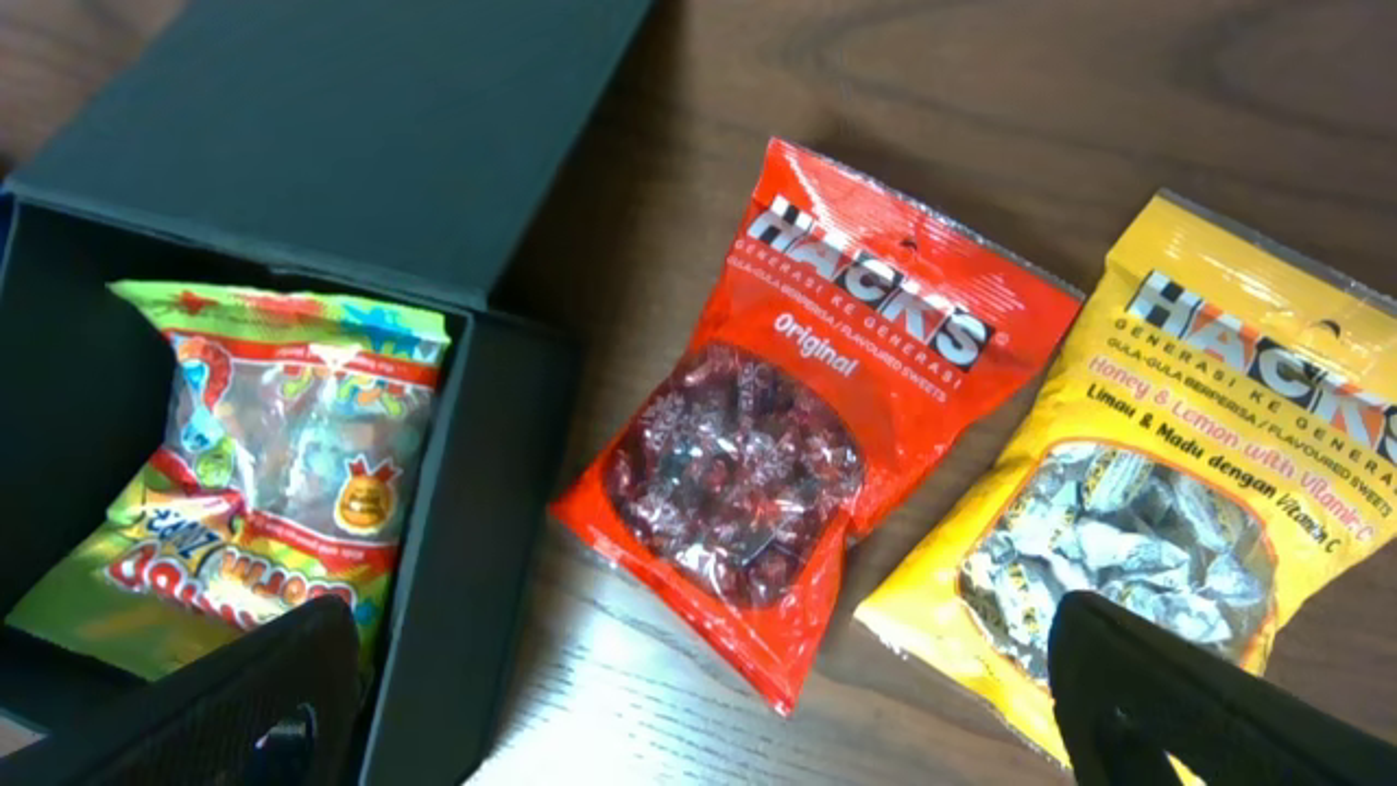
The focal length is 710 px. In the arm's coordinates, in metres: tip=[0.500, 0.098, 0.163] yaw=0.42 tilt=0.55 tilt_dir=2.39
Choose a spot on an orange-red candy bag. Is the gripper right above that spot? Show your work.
Orange-red candy bag: pixel (880, 326)
Spot straight below the gripper: (795, 526)
Gap right in the image ~ 0.028 m
Gap up in the image ~ 0.066 m
Image right, in the arm's axes = (cos(yaw), sin(yaw)) = (cos(0.42), sin(0.42)) = (0.913, 0.408)
Image up, in the arm's axes = (-sin(yaw), cos(yaw)) = (-0.408, 0.913)
Move = gap right * image right + gap up * image up = 0.028 * (0.913, 0.408) + 0.066 * (-0.408, 0.913) = (-0.001, 0.072) m
New position = tip + move = (0.500, 0.098) + (-0.001, 0.072) = (0.499, 0.170) m
Distance to move = sqrt((-0.001)**2 + 0.072**2) = 0.072 m
Lined up (within 0.02 m)? 0.072 >= 0.02, so no
